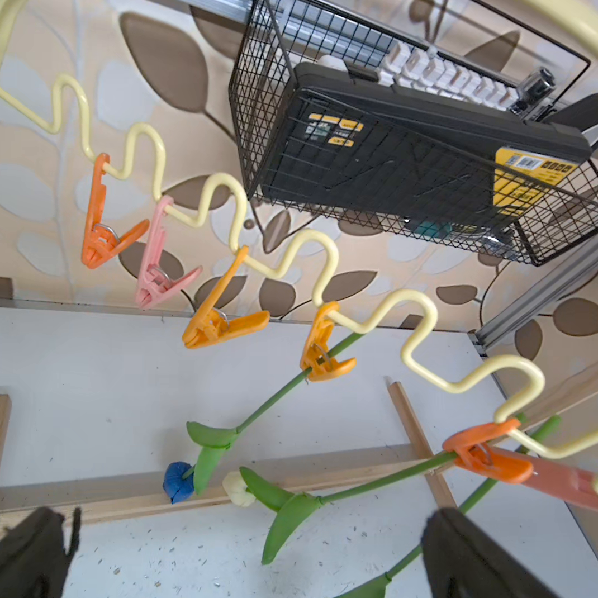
How much approach distance remains between the fingertips and the blue tulip in meters?

0.217

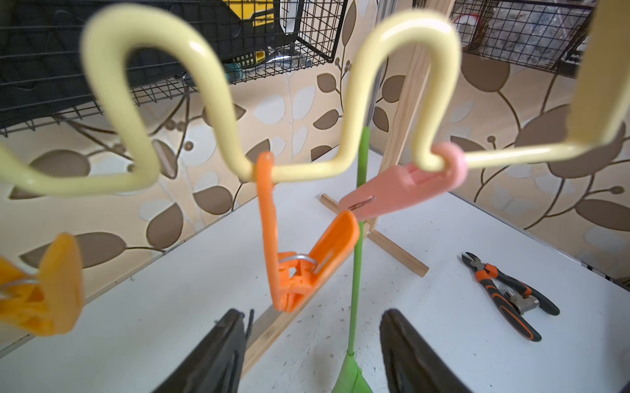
How much approach distance remains between the fingertips and the pink end clip at (402, 185) in meters?

0.012

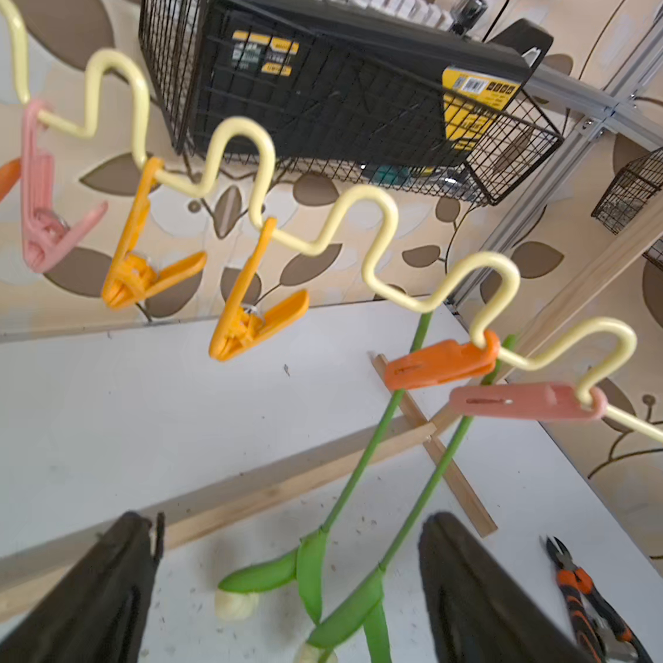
How much approach distance remains between the fingertips and the pink clip at (520, 401) in meters?

0.083

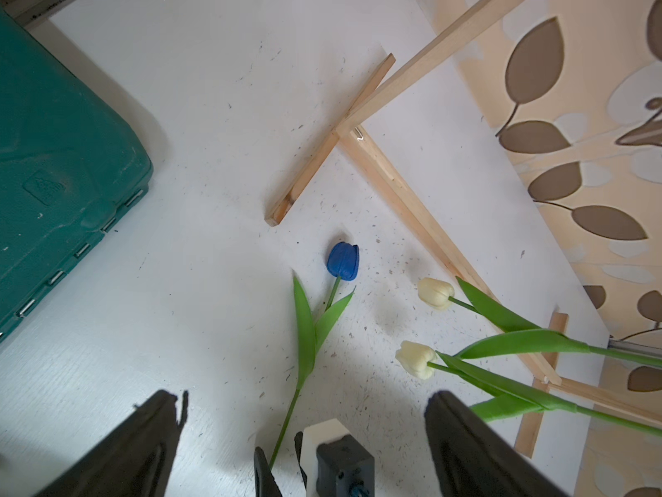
How much approach distance remains between the fingertips and the dark green plastic case at (16, 172) in meters?

0.116

